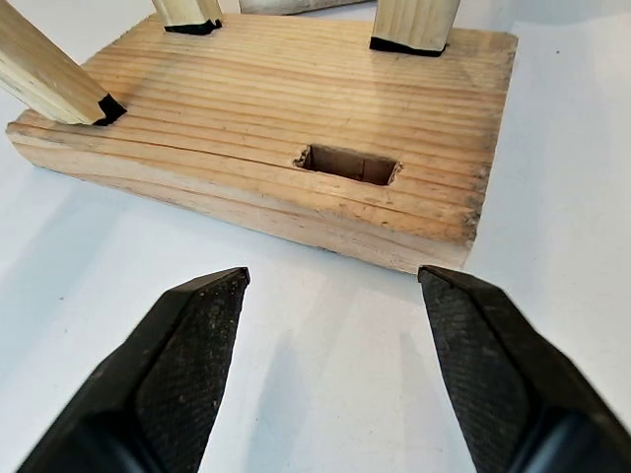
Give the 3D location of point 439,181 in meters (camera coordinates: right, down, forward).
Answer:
(0.046, -0.029, 0.119)

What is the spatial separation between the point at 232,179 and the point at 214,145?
27 mm

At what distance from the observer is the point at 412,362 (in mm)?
118

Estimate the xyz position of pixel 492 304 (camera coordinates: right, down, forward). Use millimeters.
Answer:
(38, 11, 67)

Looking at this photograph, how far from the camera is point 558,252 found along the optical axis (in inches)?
5.19

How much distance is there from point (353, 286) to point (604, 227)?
0.387 feet

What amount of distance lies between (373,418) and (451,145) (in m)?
0.115

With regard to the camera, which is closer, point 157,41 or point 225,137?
point 225,137

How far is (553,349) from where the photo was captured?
0.187 feet

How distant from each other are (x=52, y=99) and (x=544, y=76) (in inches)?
11.06

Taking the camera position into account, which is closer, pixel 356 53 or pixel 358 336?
pixel 358 336

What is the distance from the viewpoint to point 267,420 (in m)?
0.113

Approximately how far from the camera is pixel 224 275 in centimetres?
8.7

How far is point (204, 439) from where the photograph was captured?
0.071 m

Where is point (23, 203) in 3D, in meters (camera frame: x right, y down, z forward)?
(-0.179, -0.031, 0.177)

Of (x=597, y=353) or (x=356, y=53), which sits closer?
(x=597, y=353)

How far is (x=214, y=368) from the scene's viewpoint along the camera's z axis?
0.076 metres

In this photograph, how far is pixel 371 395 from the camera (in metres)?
0.114

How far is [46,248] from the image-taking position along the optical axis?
0.521ft

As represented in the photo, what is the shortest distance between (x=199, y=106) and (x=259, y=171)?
0.065 metres

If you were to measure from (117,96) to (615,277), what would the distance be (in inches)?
10.57
